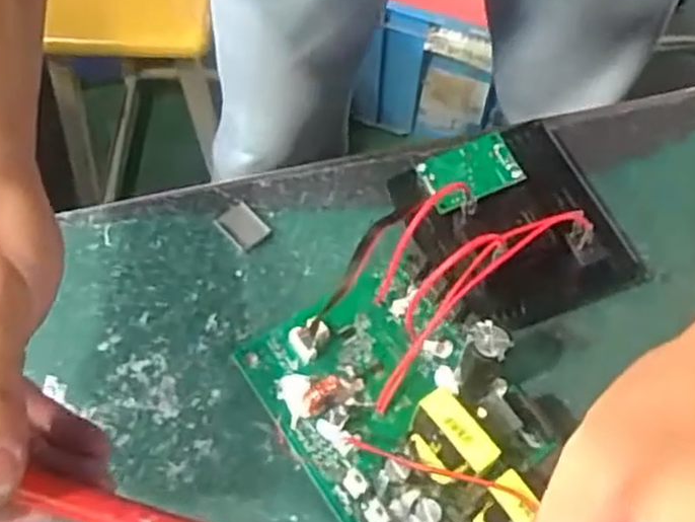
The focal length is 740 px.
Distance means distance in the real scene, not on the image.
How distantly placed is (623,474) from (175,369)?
0.632 ft

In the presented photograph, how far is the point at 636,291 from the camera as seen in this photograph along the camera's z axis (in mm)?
356

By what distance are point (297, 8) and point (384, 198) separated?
25.1 centimetres

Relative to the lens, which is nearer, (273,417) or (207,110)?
(273,417)

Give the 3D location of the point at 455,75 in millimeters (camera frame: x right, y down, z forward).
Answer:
(165, -288, 1136)

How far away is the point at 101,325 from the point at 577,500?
0.218 meters

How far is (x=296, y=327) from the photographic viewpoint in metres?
0.327

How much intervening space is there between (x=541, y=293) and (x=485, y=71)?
2.739 ft

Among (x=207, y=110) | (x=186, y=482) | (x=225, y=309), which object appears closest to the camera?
(x=186, y=482)

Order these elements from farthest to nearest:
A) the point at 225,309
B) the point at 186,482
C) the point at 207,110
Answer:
the point at 207,110 > the point at 225,309 > the point at 186,482

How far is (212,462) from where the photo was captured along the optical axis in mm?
308

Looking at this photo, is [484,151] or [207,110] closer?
[484,151]

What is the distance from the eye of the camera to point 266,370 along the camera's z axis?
1.064 ft

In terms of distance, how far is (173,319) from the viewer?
0.340 m

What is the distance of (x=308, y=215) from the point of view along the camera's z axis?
1.220 feet

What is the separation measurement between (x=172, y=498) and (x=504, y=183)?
8.13 inches

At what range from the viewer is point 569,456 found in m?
0.233

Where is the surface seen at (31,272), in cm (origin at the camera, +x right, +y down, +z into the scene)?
(-9.9, 0.3, 22.9)

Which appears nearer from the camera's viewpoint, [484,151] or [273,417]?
[273,417]

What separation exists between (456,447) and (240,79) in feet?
1.442

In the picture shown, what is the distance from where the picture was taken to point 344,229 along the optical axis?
36.7 centimetres

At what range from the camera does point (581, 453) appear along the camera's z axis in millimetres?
230

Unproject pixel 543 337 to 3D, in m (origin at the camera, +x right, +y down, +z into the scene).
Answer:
(0.090, 0.035, 0.341)
